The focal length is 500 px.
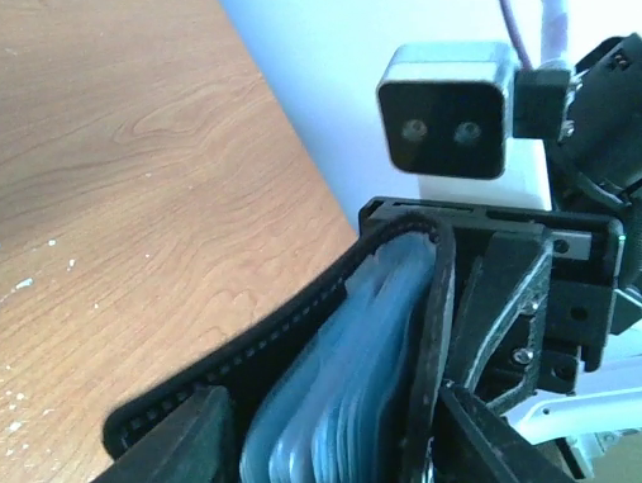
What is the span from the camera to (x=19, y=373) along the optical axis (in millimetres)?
274

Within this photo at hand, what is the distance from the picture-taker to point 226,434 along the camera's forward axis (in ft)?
0.283

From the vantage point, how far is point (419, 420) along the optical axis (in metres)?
0.085

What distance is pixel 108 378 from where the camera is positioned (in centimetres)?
31.8

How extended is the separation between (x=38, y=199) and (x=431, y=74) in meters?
0.277

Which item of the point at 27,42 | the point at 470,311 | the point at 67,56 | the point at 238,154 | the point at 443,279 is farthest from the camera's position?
the point at 238,154

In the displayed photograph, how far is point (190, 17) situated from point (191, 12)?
0.012 m

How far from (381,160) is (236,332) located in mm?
384

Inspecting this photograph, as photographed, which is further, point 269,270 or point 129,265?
point 269,270

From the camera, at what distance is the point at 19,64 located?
349mm

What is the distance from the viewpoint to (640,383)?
16.12 inches

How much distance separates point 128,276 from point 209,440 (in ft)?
1.008

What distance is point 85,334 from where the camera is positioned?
0.316 meters

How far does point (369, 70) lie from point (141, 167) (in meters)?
0.381

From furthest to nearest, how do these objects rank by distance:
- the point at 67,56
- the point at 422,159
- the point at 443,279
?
the point at 67,56, the point at 422,159, the point at 443,279

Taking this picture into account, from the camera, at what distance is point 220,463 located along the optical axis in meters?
0.084

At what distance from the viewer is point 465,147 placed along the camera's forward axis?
0.558ft

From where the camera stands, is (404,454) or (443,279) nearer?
(404,454)

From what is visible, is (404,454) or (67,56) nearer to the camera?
(404,454)

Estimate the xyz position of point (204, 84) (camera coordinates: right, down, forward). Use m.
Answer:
(-0.127, -0.172, 0.540)

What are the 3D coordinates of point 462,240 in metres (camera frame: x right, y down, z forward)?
(0.051, -0.001, 0.179)

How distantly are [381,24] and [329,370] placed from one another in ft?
2.111

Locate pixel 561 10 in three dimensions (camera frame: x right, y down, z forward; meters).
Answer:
(0.086, -0.083, 0.174)
